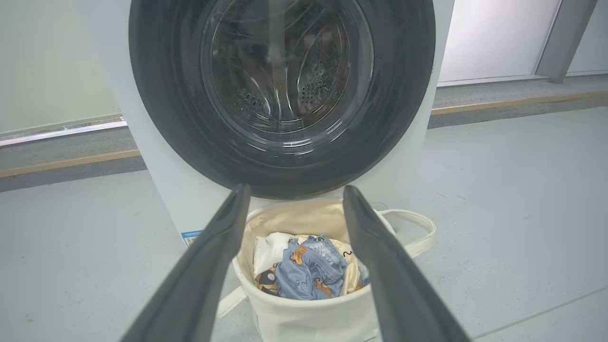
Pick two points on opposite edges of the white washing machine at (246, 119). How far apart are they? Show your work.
Physical size ≈ 58.3 cm
Edges: (126, 119), (428, 119)
Apparent size = 428 - 126 = 302 px
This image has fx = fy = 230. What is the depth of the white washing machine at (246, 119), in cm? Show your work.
Distance = focal length · physical size / apparent size = 230 · 58.3 / 302 = 44.4 cm
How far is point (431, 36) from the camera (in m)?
0.369
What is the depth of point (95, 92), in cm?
110.6
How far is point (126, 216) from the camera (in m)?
0.848
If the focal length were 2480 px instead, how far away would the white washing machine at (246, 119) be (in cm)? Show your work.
Distance = focal length · physical size / apparent size = 2480 · 58.3 / 302 = 478.8 cm
